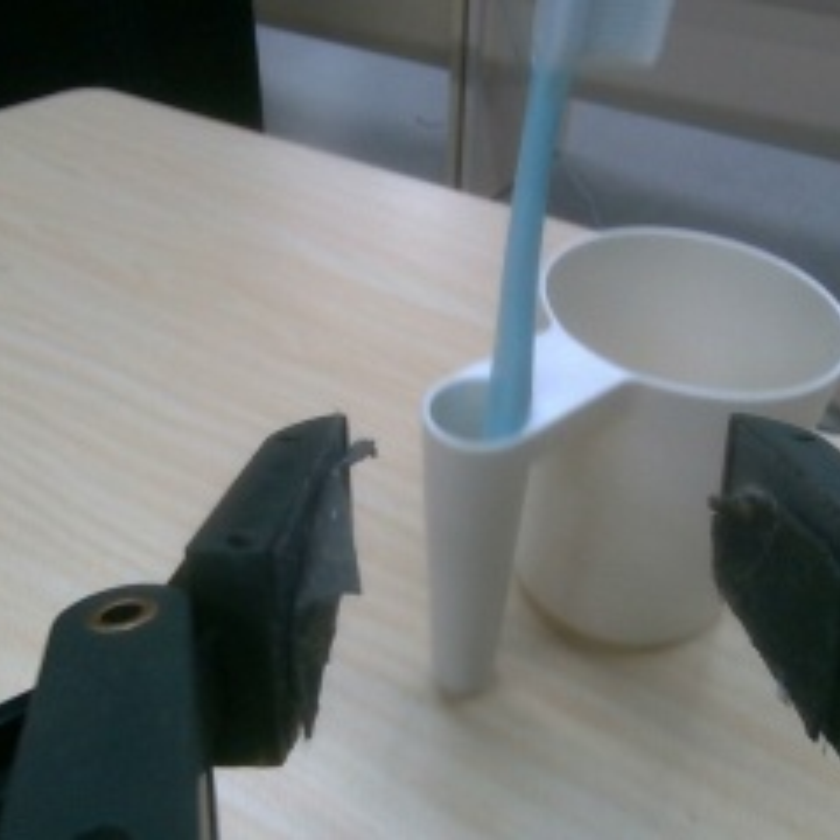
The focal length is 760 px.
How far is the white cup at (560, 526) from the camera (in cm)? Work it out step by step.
Actual span ≈ 13.9 cm
Edges: (474, 690), (713, 238)
Span in pixels = √((713 − 474)² + (690 − 238)²) = 511 px
Distance = focal length × actual span ÷ span in pixels = 760 × 13.9 ÷ 511 = 20.7 cm
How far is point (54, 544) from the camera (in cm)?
23.8
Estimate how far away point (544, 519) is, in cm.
20.1
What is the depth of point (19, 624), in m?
0.216
